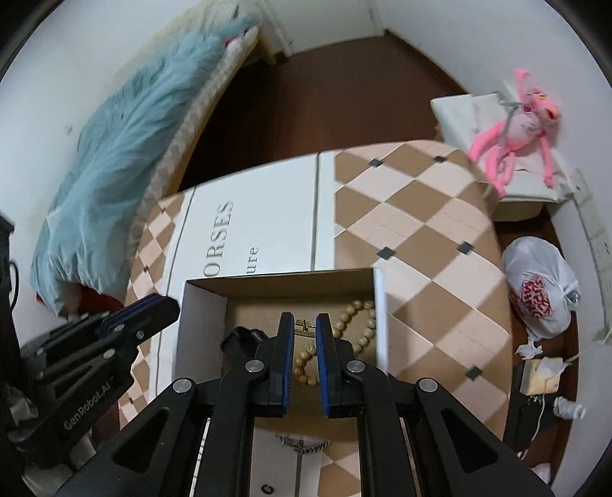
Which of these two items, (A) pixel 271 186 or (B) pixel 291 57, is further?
(B) pixel 291 57

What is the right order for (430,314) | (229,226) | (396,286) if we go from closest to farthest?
(430,314), (396,286), (229,226)

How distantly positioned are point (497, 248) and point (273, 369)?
0.785 feet

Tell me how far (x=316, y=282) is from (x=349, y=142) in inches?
35.63

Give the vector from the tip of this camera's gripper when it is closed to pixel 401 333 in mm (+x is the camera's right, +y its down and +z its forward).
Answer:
(87, 30, 64)

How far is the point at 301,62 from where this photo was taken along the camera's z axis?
1.435m

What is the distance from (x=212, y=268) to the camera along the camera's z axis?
0.296 metres

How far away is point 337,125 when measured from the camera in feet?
3.170

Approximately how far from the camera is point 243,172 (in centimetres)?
34.7

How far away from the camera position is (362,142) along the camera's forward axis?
2.891 feet

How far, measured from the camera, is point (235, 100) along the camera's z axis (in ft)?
4.778

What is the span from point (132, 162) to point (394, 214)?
1.838 ft

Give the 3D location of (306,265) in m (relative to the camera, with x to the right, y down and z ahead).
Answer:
(0.003, 0.006, 0.250)

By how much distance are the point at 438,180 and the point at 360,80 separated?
4.272ft

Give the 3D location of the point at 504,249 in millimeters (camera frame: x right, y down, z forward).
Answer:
(610, -34, 525)

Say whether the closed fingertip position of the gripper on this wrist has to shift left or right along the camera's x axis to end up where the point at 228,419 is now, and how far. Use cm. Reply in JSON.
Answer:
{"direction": "left", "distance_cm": 2.2}

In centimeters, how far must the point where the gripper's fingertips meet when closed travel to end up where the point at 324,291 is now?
8.3

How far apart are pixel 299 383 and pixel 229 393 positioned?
163 millimetres

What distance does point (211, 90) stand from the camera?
707mm

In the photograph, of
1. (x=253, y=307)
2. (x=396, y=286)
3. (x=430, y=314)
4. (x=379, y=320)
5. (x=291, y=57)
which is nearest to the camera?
(x=379, y=320)

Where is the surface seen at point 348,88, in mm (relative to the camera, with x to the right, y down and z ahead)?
(255, -984, 1069)

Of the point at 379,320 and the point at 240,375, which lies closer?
the point at 240,375

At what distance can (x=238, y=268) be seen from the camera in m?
0.281

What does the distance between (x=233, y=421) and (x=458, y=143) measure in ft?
2.510

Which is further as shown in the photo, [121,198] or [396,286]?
[121,198]

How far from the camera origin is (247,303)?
0.256 m

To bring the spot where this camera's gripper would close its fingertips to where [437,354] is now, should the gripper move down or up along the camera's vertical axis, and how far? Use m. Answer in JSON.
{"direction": "down", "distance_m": 0.048}
